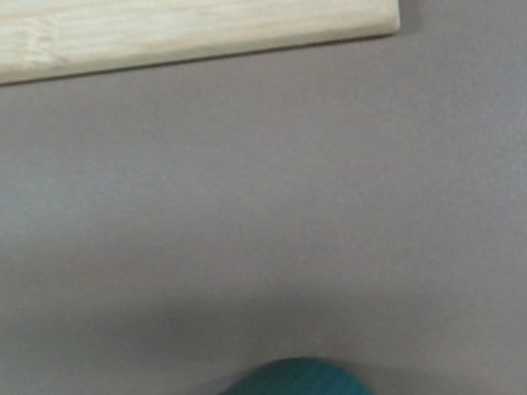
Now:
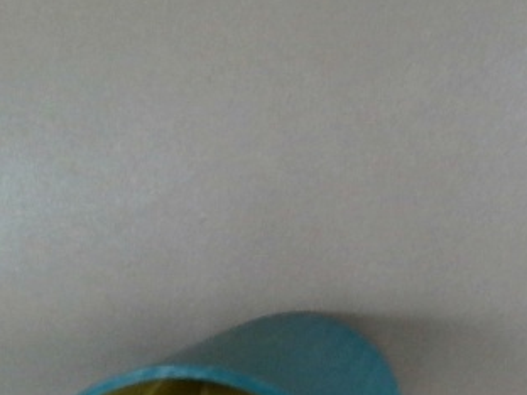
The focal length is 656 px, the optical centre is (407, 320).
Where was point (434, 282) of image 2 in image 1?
[419, 341]
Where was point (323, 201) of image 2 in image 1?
[333, 271]
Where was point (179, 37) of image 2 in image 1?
[225, 134]
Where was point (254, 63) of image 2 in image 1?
[284, 158]
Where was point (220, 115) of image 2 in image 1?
[254, 198]
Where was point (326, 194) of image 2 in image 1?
[336, 266]
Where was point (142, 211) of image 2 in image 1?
[186, 270]
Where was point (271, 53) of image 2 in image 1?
[298, 151]
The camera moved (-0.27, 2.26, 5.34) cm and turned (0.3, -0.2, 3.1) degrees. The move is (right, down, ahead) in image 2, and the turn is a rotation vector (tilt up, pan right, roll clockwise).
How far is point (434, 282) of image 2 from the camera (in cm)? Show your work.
Match in image 1: (419, 341)
Lens distortion: small
Without the rotation = (419, 341) rotated by (-0.3, 0.2, -3.1) degrees = (423, 344)
Shift in y = 344 − 282 = 62 px
Pixels from centre = 344 − 320 = 24 px
Depth = (focal length × move down − pixels from centre × move ahead) / shift = (656 × 2.26 − 24 × 5.34) / 62 = (1482.56 − 128.16) / 62 = 1354.4 / 62 = 21.8 cm
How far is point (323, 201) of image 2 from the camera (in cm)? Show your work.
Match in image 1: (333, 271)
Lens distortion: small
Without the rotation = (333, 271) rotated by (-0.3, 0.2, -3.1) degrees = (333, 278)
Shift in y = 278 − 201 = 77 px
Pixels from centre = 278 − 320 = -42 px
Depth = (focal length × move down − pixels from centre × move ahead) / shift = (656 × 2.26 − (-42) × 5.34) / 77 = (1482.56 − (-224.28)) / 77 = 1706.84 / 77 = 22.2 cm
